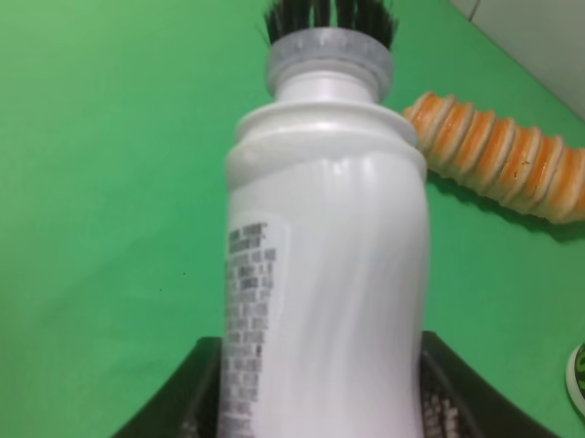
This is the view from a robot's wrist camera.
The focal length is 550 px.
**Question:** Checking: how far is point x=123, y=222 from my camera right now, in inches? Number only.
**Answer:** 12.8

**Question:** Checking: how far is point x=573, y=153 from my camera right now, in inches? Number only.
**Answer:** 13.9

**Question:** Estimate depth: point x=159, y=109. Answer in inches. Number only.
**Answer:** 14.5

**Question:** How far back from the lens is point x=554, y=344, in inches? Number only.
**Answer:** 13.0

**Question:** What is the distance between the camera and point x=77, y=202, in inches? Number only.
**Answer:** 12.9

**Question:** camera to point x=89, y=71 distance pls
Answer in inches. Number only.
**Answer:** 14.7

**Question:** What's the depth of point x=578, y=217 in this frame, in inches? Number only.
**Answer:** 13.9

